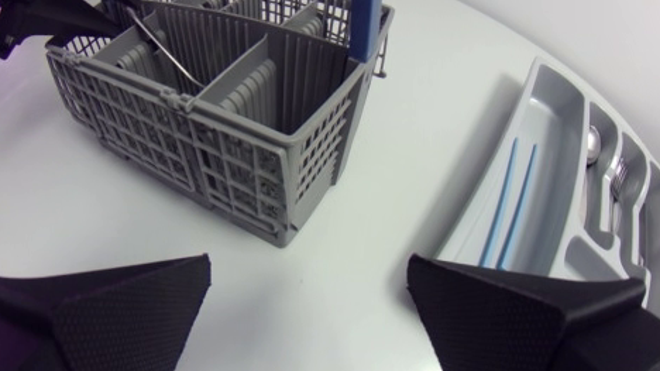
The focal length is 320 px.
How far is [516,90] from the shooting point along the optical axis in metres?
0.375

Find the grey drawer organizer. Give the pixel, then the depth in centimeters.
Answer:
(552, 129), 34.0 centimeters

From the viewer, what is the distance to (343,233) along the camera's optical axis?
0.231 m

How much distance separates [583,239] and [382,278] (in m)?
0.172

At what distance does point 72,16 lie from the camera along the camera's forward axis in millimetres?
144

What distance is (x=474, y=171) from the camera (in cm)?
28.1

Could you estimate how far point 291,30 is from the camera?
16.4 cm

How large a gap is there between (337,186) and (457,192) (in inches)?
4.19

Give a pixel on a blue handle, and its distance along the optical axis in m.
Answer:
(367,2), 0.125 m

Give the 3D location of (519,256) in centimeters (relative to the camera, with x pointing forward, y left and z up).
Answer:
(23.4, -16.2, -6.0)

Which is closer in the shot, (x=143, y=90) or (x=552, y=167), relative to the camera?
(x=143, y=90)

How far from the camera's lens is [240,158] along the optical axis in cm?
13.9

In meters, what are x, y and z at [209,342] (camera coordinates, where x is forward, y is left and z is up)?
(0.176, 0.075, -0.100)

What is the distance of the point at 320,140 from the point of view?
15.0cm

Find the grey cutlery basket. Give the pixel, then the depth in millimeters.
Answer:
(229, 155), 141 millimeters

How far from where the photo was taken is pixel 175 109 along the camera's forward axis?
12.8cm

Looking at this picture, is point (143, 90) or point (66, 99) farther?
point (66, 99)

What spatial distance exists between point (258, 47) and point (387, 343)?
0.656ft

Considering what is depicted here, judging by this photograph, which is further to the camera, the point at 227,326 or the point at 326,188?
the point at 326,188

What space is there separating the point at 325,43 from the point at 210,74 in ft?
0.326
